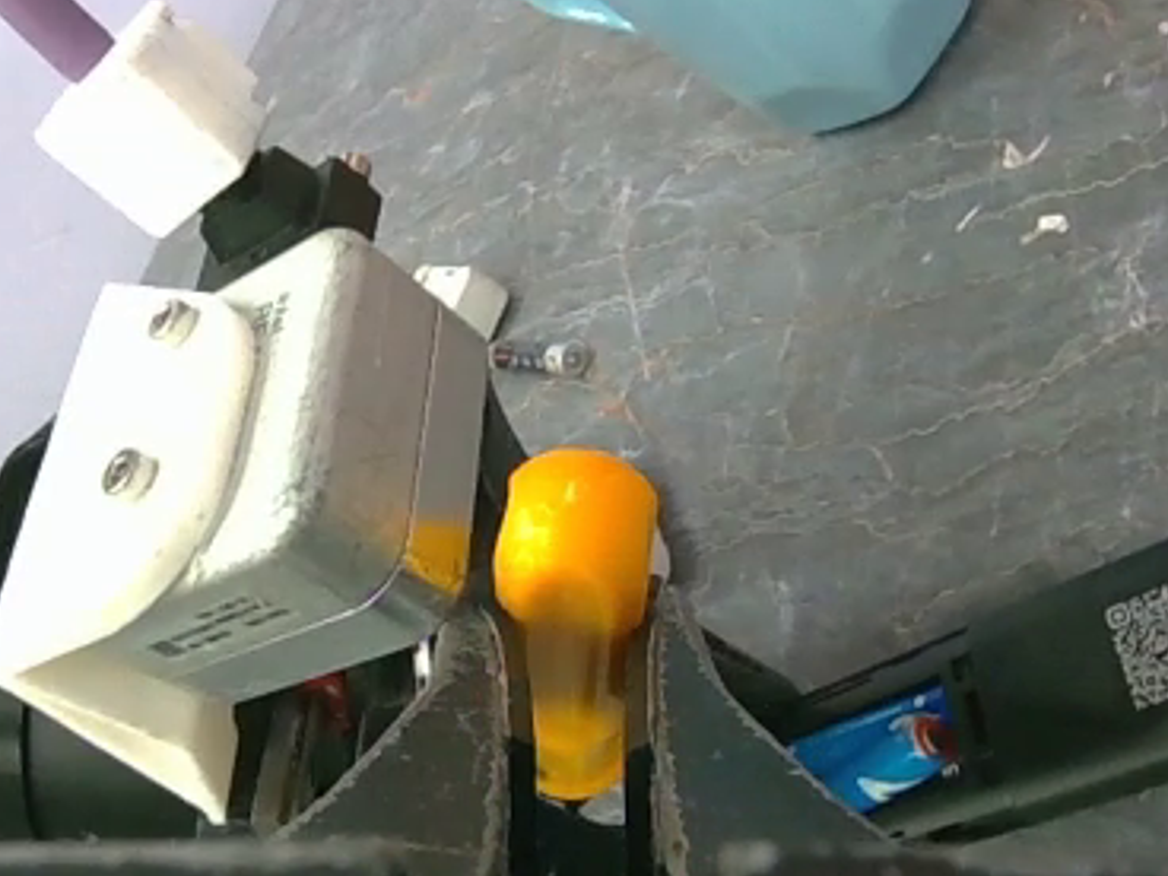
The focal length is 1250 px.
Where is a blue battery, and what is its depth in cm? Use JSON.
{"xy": [887, 750], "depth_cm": 23.5}
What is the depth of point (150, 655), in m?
0.129
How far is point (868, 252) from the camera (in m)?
0.315
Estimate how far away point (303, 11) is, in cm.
72.5
